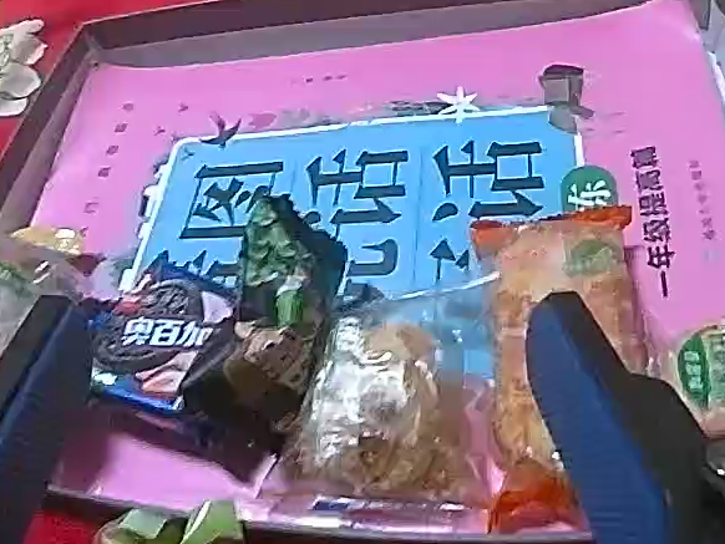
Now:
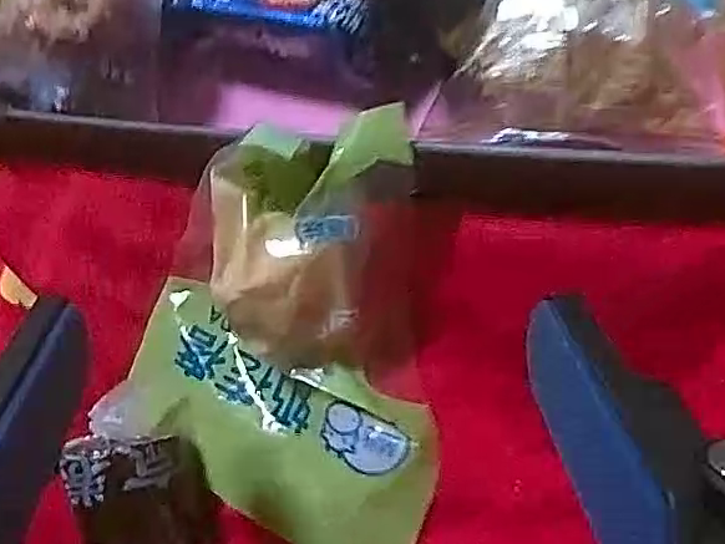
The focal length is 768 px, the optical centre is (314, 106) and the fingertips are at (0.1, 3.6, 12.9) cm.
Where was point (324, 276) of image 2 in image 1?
out of view
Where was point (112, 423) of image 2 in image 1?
out of view
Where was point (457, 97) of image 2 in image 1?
[286, 469]
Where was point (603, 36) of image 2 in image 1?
[387, 441]
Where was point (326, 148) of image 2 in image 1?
[183, 524]
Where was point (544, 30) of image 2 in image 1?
[343, 433]
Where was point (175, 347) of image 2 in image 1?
out of view
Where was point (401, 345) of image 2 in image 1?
out of view
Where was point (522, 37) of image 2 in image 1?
[327, 437]
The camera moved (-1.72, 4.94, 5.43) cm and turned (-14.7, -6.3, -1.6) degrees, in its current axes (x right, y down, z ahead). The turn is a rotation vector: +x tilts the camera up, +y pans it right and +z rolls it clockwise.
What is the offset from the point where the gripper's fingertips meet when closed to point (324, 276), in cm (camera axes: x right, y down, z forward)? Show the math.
In image 1: out of view, so can't triangulate
Estimated depth ≈ 13.4 cm
Right of the camera = (x - centre x) · depth / focal length = (324 - 314) · 13.4 / 768 = 0.2 cm
Down from the camera = (y - centre y) · depth / focal length = (276 - 106) · 13.4 / 768 = 3.0 cm
From the fingertips = (right, down, depth) - fingertips = (0.2, 3.0, 13.4) - (0.1, 3.6, 12.9) = (0.1, -0.6, 0.5) cm
Between the fingers? maybe
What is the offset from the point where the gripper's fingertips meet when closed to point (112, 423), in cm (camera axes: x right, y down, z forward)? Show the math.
In image 1: out of view, so can't triangulate
Estimated depth ≈ 14.7 cm
Right of the camera ≈ -4.2 cm
Down from the camera ≈ 6.7 cm
From the fingertips = (right, down, depth) - fingertips = (-4.2, 6.7, 14.7) - (0.1, 3.6, 12.9) = (-4.3, 3.1, 1.8) cm
Between the fingers? no
